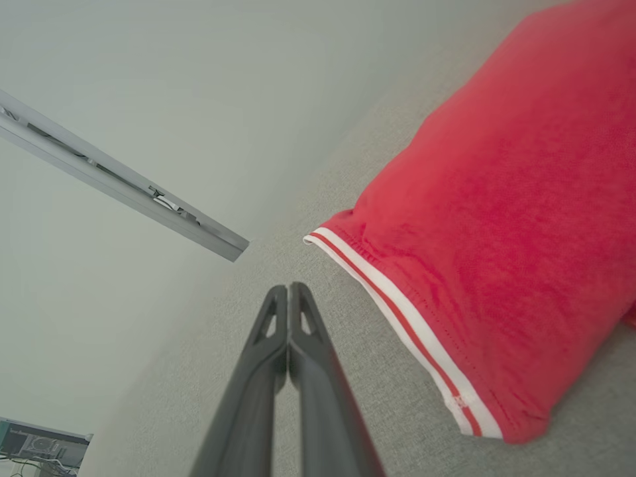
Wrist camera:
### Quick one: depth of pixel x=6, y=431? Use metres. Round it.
about 1.14m

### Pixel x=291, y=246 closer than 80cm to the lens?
yes

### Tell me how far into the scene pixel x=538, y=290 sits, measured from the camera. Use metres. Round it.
about 0.14m

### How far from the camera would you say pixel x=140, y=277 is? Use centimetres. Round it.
about 80cm

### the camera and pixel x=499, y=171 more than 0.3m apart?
no

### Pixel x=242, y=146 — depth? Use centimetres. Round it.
about 69cm

